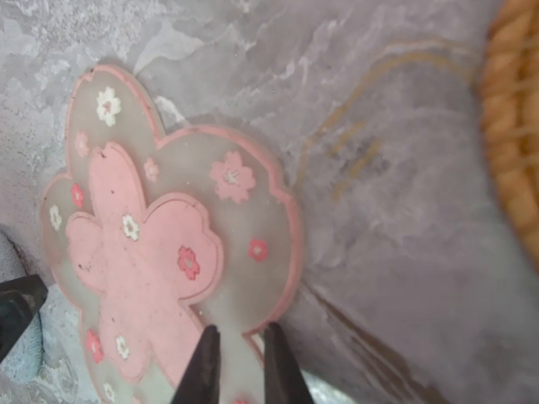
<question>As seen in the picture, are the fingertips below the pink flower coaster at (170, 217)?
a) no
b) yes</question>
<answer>b)</answer>
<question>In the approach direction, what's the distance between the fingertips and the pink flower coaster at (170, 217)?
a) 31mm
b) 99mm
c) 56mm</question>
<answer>a)</answer>
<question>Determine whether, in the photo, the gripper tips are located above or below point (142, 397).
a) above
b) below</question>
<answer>a)</answer>
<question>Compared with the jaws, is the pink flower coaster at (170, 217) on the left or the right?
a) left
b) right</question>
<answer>a)</answer>
